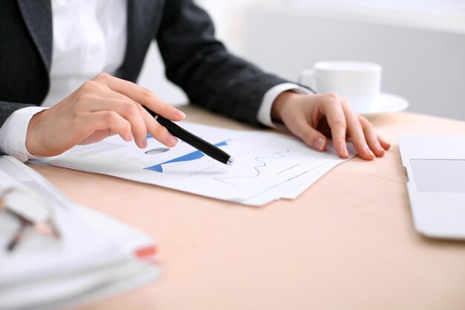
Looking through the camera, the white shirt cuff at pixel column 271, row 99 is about 108.1 cm away.
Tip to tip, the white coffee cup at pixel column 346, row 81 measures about 10.5 cm.
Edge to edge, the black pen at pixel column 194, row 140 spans 1.1 cm.
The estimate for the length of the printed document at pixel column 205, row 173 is 32.0 cm.
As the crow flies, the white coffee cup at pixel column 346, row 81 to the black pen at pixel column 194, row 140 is 30.9 cm.
